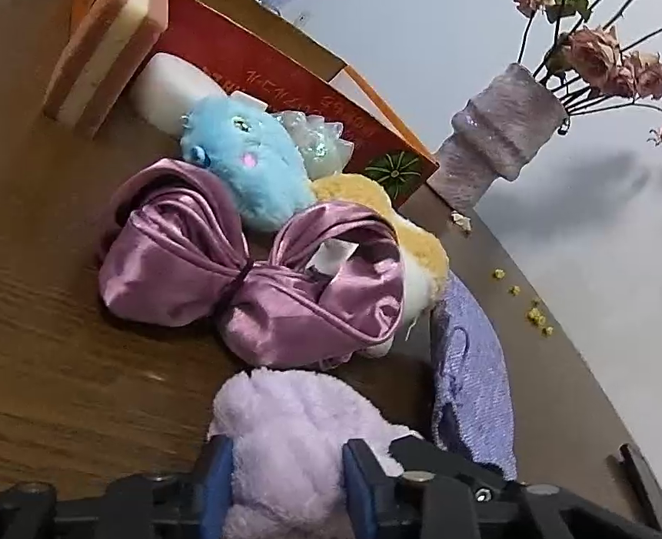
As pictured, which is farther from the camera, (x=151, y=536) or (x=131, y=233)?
(x=131, y=233)

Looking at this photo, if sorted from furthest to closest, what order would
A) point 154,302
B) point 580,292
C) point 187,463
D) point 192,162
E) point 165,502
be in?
point 580,292 → point 192,162 → point 154,302 → point 187,463 → point 165,502

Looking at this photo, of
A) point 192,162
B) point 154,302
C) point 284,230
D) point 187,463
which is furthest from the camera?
point 192,162

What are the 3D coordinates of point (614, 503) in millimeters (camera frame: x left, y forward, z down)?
(-270, 461, 212)

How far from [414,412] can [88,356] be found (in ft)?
0.596

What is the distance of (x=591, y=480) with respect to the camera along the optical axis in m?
0.453

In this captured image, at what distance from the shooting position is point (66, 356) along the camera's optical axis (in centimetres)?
16.4

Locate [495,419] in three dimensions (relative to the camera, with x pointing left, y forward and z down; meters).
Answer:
(-0.091, 0.301, 0.081)

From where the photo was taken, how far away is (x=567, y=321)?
2.953 feet

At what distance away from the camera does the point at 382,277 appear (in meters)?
0.222

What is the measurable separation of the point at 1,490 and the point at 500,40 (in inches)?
54.41

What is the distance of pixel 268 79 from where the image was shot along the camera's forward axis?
38.4 cm

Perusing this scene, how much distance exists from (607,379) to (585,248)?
23.1 cm

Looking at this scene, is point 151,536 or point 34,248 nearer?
point 151,536

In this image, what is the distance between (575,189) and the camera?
973 millimetres

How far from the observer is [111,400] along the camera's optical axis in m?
0.164

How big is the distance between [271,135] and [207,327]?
0.474ft

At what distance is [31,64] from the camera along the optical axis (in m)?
0.281

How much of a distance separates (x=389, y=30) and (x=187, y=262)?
62.53 inches

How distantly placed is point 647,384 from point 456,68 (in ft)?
2.933

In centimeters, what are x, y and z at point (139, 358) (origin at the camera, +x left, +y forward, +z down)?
(6.5, 18.6, 3.0)

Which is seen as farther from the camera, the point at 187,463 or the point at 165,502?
the point at 187,463

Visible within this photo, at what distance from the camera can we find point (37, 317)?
0.165m
